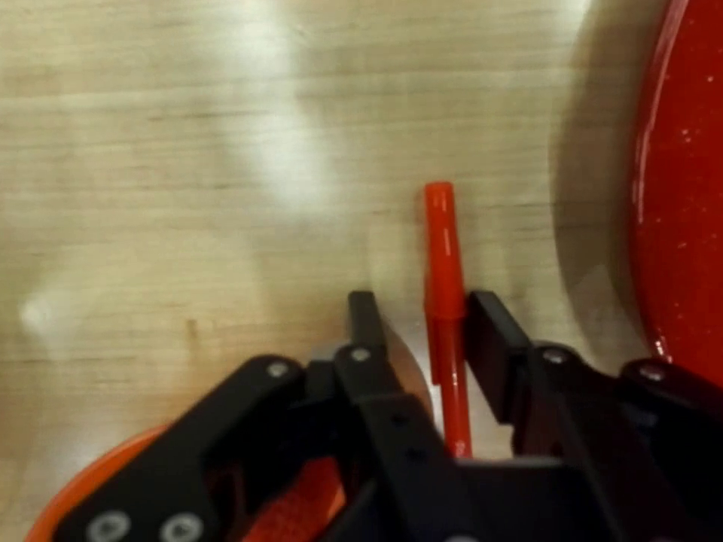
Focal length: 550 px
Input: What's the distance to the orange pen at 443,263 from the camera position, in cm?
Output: 15.9cm.
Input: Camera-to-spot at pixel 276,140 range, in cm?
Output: 15.4cm.
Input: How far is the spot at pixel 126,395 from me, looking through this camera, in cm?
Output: 17.7cm.
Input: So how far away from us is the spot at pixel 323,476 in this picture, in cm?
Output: 13.6cm.
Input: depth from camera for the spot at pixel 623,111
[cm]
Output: 15.1cm.
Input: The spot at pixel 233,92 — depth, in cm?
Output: 15.0cm.
